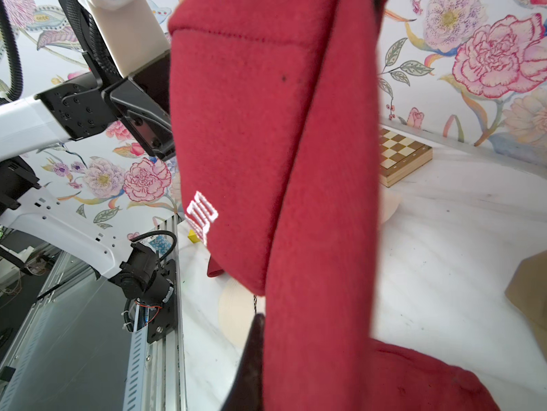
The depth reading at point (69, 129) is 25 cm.
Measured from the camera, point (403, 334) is 33 cm away.
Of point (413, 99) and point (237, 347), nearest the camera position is point (237, 347).
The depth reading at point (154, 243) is 66 cm.
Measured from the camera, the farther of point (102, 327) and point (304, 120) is point (102, 327).
